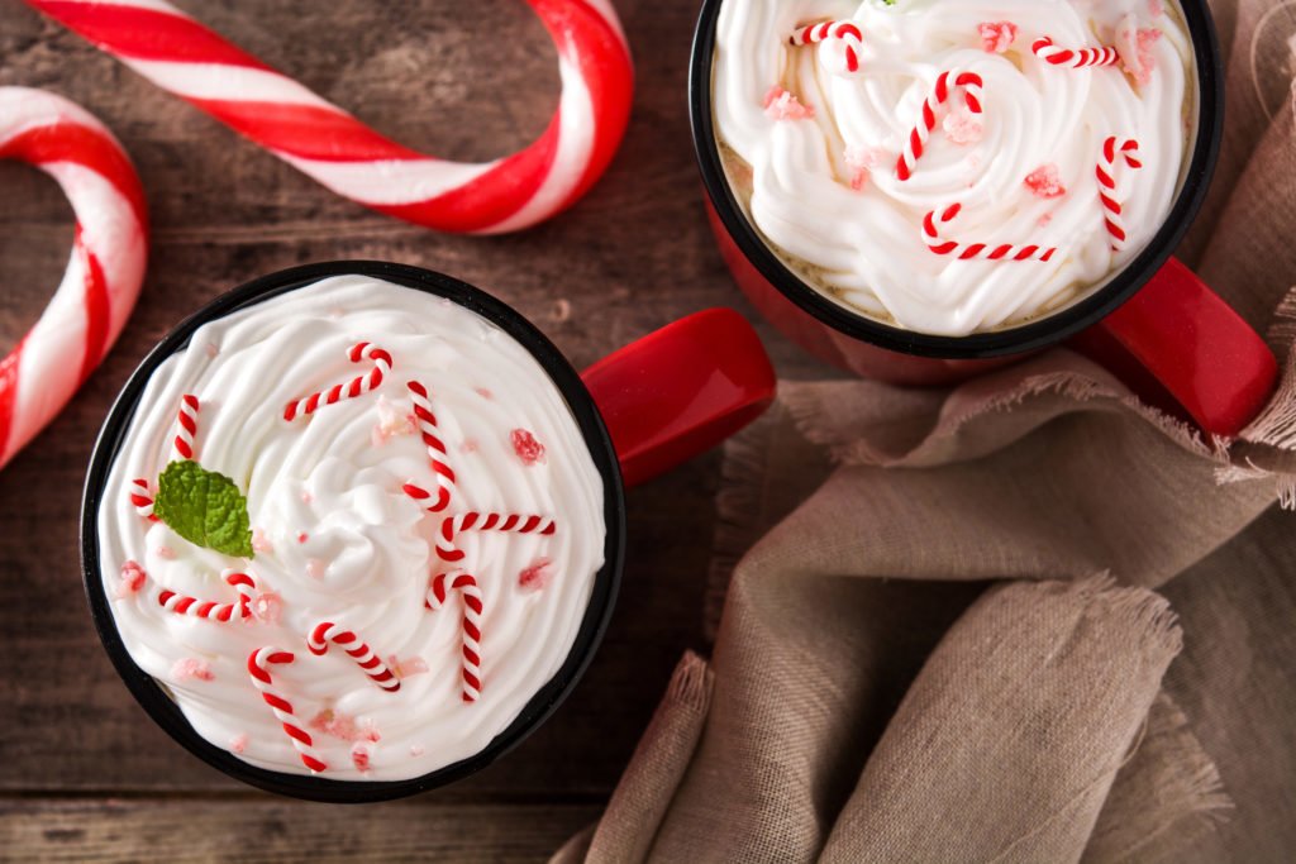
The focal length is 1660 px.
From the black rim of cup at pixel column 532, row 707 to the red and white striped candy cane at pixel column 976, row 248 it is 0.102 m.
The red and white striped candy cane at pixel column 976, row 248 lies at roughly 0.264 m from the camera.
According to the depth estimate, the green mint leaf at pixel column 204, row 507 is 0.243 m from the camera.
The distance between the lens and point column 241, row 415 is 0.248 m.
